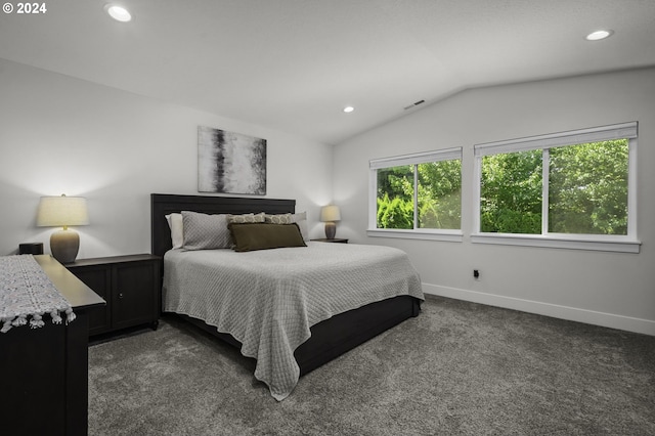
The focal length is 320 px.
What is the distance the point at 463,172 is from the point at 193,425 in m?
3.67

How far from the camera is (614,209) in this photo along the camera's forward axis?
306 cm

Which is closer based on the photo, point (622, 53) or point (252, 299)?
point (252, 299)

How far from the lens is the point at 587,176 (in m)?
3.21

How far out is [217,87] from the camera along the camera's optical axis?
3.18 meters

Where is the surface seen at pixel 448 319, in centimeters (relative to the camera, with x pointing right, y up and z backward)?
(120, -101, -319)

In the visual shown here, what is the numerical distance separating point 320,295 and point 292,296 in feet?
0.87

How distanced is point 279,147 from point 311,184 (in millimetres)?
778

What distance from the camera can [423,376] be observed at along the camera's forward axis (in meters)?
2.09

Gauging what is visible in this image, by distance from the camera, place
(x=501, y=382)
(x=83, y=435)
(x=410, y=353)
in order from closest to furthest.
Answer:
1. (x=83, y=435)
2. (x=501, y=382)
3. (x=410, y=353)

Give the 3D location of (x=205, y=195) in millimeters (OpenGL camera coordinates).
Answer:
(-1404, 253, -3691)

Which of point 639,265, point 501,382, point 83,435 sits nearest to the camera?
point 83,435

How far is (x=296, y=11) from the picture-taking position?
220 cm

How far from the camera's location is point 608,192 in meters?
3.09

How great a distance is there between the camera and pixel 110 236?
10.00 ft

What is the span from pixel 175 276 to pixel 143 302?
328mm

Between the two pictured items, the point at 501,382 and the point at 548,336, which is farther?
the point at 548,336

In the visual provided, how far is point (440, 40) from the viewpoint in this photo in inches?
104

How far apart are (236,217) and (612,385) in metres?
3.30

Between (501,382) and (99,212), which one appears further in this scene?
(99,212)

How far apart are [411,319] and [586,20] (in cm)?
274

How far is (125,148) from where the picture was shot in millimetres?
3121

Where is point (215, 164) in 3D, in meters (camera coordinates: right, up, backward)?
(-1.32, 0.63, -3.79)
